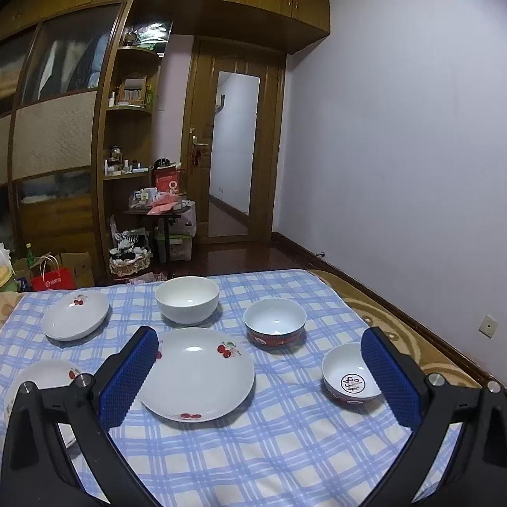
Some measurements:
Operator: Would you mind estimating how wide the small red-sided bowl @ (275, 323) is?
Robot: 11.1 cm
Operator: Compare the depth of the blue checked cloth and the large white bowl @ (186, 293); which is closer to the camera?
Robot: the blue checked cloth
